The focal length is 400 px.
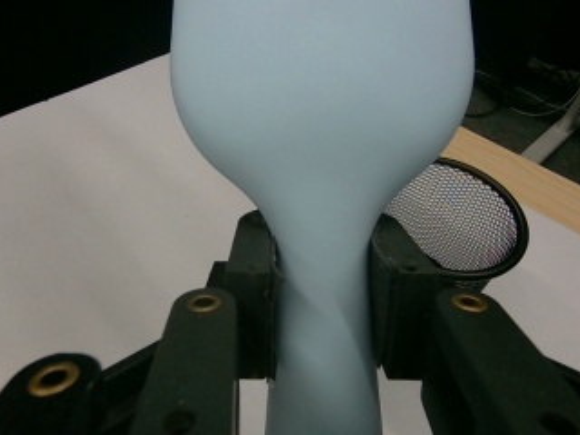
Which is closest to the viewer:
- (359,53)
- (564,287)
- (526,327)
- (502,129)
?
(359,53)

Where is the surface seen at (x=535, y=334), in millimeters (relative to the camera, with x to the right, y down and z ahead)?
(174, 83, 281)

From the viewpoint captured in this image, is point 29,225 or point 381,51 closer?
point 381,51

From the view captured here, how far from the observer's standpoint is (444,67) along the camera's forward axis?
76 mm

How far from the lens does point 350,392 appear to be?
0.262ft

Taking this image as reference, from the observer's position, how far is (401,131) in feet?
0.248

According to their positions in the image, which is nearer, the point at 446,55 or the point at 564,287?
the point at 446,55

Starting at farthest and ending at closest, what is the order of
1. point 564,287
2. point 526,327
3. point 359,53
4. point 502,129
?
1. point 502,129
2. point 564,287
3. point 526,327
4. point 359,53

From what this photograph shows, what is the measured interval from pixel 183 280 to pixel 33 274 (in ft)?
0.378

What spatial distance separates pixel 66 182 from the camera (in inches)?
14.14

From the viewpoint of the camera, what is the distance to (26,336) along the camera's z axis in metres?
0.264

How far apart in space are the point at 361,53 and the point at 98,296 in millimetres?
279

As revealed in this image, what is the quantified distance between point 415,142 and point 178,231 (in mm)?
278

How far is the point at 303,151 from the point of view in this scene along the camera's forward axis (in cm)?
7.5

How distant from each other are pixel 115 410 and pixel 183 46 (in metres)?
0.064

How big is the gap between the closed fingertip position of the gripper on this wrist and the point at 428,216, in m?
0.183

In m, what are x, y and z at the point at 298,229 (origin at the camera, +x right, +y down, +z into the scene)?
(0.002, 0.002, 0.080)

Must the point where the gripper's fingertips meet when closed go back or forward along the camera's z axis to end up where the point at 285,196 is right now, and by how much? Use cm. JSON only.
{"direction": "back", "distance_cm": 3.4}

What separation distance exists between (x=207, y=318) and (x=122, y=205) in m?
0.312

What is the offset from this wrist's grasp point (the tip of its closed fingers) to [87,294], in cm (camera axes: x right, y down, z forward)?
(-15.5, 5.0, 17.4)

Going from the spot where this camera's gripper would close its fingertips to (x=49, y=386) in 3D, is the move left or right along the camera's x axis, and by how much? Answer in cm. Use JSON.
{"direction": "left", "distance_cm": 4.0}

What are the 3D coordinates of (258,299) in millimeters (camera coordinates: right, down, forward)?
(-6, 15, 74)

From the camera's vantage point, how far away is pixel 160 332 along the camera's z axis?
0.270m

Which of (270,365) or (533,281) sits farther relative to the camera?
(533,281)

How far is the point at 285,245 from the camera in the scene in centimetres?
8.2

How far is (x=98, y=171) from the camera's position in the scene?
37.0cm
